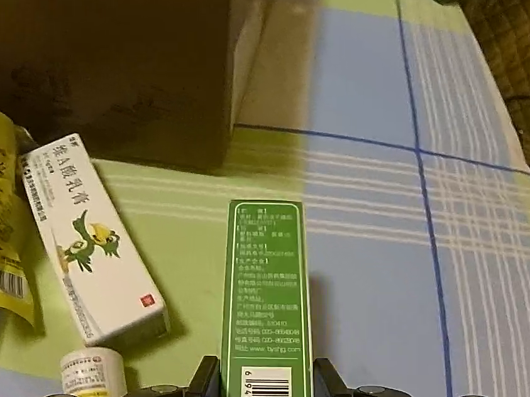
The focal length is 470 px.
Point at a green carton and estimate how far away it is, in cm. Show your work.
Pixel: (267, 344)
Edges: (221, 348), (311, 348)
Span in pixels = 311 − 221 = 90 px
Actual span ≈ 2.5 cm
Distance from the camera = focal length × actual span ÷ span in pixels = 470 × 2.5 ÷ 90 = 13.1 cm
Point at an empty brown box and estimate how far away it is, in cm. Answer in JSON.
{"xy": [66, 61], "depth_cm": 20.8}
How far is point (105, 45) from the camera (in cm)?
19.8
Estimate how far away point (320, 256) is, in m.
0.246
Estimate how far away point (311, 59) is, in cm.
33.6
